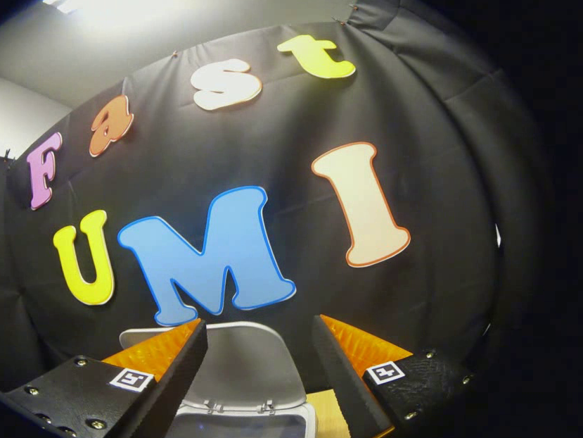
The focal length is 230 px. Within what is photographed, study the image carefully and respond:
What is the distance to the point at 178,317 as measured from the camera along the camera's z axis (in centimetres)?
48.0

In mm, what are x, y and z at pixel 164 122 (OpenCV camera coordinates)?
(-369, -334, 546)

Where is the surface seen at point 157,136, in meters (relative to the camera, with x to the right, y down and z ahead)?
(-0.383, -0.282, 0.543)

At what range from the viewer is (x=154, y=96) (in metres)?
0.549

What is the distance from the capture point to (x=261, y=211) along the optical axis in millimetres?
528

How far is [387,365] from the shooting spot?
0.241ft

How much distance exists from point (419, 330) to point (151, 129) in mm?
1099

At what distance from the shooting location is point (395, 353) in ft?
0.298

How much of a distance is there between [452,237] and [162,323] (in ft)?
2.963

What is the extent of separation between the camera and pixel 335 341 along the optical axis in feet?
0.377

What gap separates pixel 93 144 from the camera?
20.99 inches

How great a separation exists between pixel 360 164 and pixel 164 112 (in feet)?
1.977

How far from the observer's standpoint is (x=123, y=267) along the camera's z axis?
500 mm

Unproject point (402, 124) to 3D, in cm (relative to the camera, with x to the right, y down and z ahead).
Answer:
(37.4, -34.4, 61.7)

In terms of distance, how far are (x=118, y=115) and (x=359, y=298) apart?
1.032 m

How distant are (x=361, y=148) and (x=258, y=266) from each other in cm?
44.4

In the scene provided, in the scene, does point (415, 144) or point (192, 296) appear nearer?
point (192, 296)

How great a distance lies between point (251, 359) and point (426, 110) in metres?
0.955

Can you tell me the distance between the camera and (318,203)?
0.550 m

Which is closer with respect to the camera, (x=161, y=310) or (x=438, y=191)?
(x=161, y=310)
